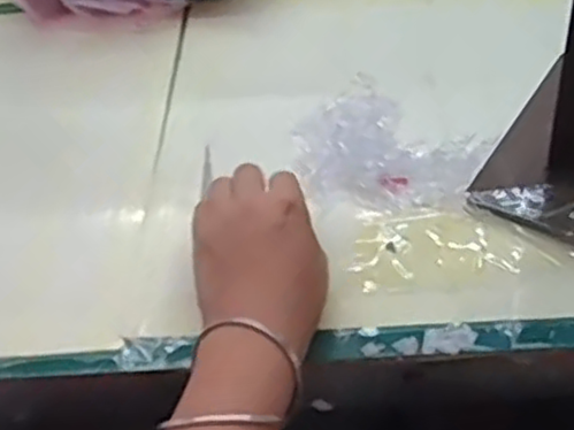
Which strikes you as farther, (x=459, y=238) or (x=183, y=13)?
(x=183, y=13)

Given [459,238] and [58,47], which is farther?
[58,47]

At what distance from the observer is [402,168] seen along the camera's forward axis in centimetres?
49.4

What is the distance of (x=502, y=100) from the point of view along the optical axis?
1.804 ft

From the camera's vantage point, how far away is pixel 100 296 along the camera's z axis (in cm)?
48.0

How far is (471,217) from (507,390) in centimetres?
9.8

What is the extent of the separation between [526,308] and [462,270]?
0.131 ft

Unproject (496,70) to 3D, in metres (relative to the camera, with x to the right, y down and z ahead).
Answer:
(0.145, -0.100, 0.542)

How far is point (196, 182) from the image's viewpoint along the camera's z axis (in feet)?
1.69

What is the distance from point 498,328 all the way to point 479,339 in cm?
1.2

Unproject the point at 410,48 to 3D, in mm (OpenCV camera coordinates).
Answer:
(88, -118, 559)

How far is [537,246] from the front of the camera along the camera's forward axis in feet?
1.47

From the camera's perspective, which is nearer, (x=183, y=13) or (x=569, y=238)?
(x=569, y=238)

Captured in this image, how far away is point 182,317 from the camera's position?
1.471ft

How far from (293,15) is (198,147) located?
142 millimetres

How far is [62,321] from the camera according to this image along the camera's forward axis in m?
0.48

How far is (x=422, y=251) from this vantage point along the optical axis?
46.0 centimetres

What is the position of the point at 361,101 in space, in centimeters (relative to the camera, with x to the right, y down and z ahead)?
(5.1, -7.7, 53.8)

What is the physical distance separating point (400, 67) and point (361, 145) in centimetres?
9.5

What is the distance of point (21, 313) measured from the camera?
1.589 feet

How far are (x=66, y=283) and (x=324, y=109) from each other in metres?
0.20
